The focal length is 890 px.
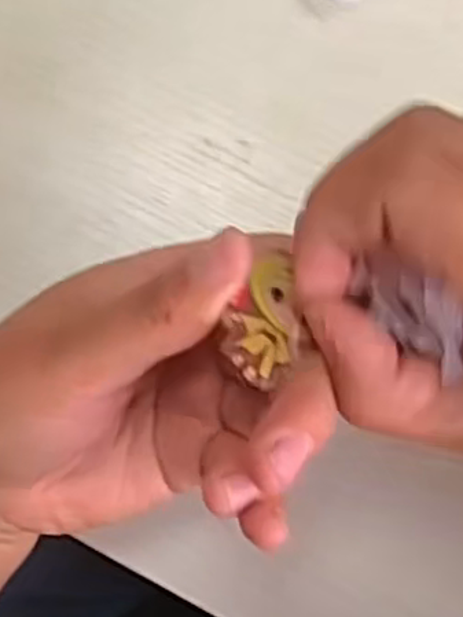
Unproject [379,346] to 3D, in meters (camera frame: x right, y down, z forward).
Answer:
(0.034, 0.009, 0.212)

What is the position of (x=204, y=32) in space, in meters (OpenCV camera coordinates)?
(-0.011, -0.105, 0.342)

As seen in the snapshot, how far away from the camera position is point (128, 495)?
0.850 feet

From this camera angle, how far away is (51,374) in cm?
22.3

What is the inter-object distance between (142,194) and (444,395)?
0.162 m

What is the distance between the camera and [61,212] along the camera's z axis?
33.5 centimetres

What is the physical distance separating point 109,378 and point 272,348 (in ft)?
0.138

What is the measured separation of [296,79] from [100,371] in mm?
164

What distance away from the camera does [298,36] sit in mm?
340

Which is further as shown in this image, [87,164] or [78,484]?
[87,164]

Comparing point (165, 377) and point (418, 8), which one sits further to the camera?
point (418, 8)

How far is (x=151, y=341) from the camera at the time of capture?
218 millimetres

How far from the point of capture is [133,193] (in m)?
0.335

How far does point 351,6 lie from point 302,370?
17.9cm

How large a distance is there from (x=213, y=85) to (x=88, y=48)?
0.167ft

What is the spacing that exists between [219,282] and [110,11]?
0.581ft

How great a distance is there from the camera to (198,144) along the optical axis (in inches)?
13.28

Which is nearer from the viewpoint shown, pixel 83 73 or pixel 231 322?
pixel 231 322

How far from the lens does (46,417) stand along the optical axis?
225 millimetres

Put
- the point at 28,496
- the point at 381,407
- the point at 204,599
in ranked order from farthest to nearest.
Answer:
the point at 204,599, the point at 28,496, the point at 381,407

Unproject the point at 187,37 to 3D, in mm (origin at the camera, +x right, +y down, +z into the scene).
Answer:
(-17, -103, 342)

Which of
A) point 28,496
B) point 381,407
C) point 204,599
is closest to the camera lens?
point 381,407

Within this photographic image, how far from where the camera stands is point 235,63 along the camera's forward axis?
0.340 metres
